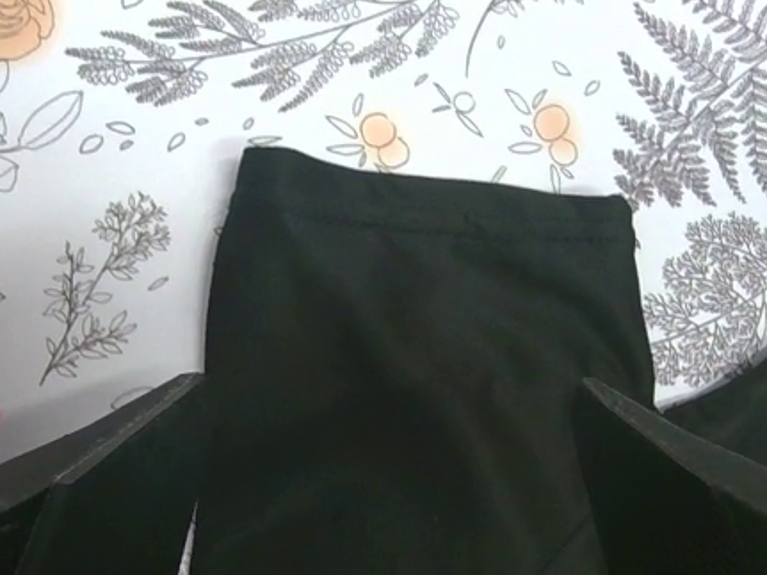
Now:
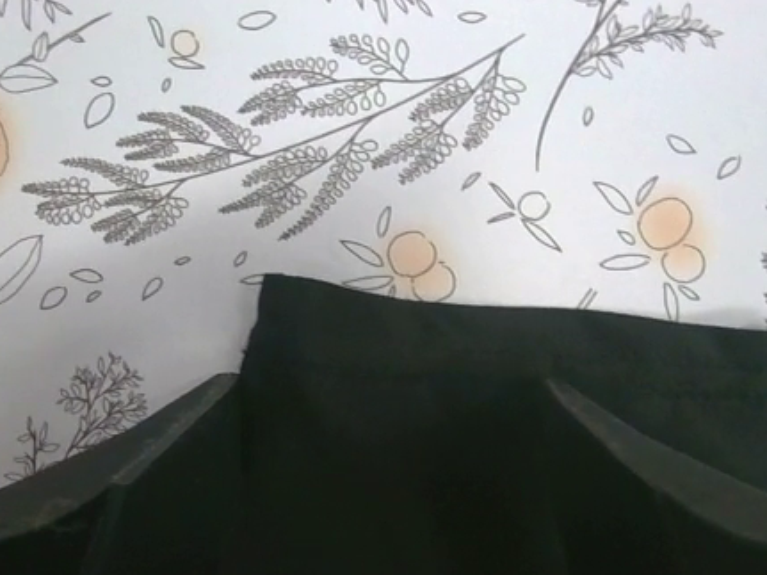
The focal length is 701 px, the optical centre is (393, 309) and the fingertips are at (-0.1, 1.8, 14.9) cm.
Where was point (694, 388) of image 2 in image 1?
[559, 235]
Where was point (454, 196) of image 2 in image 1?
[409, 90]
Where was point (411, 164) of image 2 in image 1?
[378, 63]
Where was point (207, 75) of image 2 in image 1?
out of view
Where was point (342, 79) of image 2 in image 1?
out of view
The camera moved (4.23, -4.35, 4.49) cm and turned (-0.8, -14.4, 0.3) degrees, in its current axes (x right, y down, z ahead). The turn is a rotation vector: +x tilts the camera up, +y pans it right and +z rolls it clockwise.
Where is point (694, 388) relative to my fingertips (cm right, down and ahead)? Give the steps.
Same point in image 1: (559, 235)
Lens distortion: small
With the camera's turn undone = (559, 235) rotated by (0.8, 14.4, -0.3) degrees = (761, 216)
Disparity in y = 216 - 388 = -172 px
Pixels from centre = 216 - 309 = -93 px
Depth = (focal length * move down - pixels from centre * move ahead) / disparity = (701 * (-4.35) - (-93) * 4.49) / (-172) = (-3049.35 - (-417.57)) / (-172) = -2631.78 / (-172) = 15.3 cm
Right of the camera = (x - centre x) * depth / focal length = (694 - 393) * 15.3 / 701 = 6.6 cm
Down from the camera = (y - centre y) * depth / focal length = (388 - 309) * 15.3 / 701 = 1.7 cm
From the fingertips = (right, down, depth) - fingertips = (6.6, 1.7, 15.3) - (-0.1, 1.8, 14.9) = (6.7, -0.1, 0.4) cm
Between the fingers? no
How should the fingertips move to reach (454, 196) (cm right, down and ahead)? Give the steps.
Same point in image 1: (409, 90)
Lens distortion: small
With the camera's turn undone = (409, 90) rotated by (0.8, 14.4, -0.3) degrees = (589, 70)
Disparity in x = 589 - 454 = 135 px
Pixels from centre = 589 - 393 = 196 px
Depth = (focal length * move right - pixels from centre * move ahead) / disparity = (701 * 4.23 - 196 * 4.49) / 135 = (2965.23 - 880.04) / 135 = 2085.19 / 135 = 15.4 cm
Right of the camera = (x - centre x) * depth / focal length = (454 - 393) * 15.4 / 701 = 1.3 cm
Down from the camera = (y - centre y) * depth / focal length = (196 - 309) * 15.4 / 701 = -2.5 cm
From the fingertips = (right, down, depth) - fingertips = (1.3, -2.5, 15.4) - (-0.1, 1.8, 14.9) = (1.4, -4.3, 0.5) cm
Between the fingers? no
